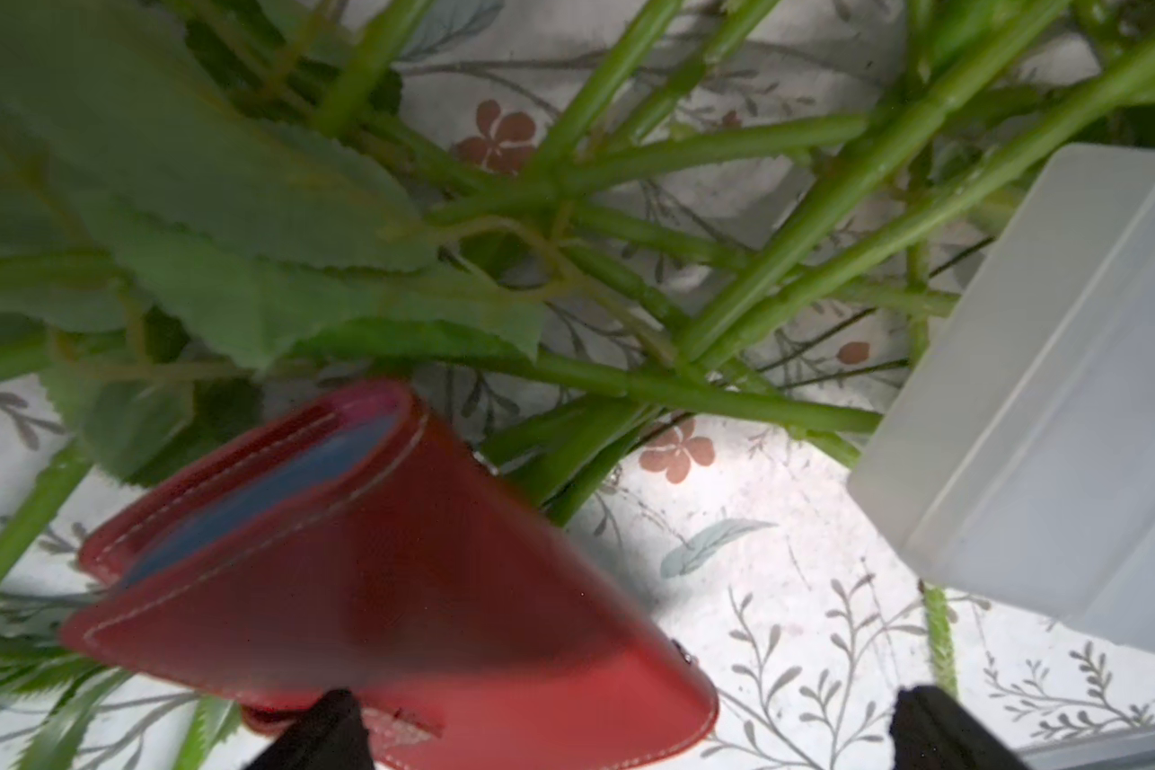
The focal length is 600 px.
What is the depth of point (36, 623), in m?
0.13
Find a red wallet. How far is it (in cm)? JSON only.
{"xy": [334, 558], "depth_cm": 9.0}
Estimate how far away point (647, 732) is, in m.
0.12
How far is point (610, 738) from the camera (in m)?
0.12
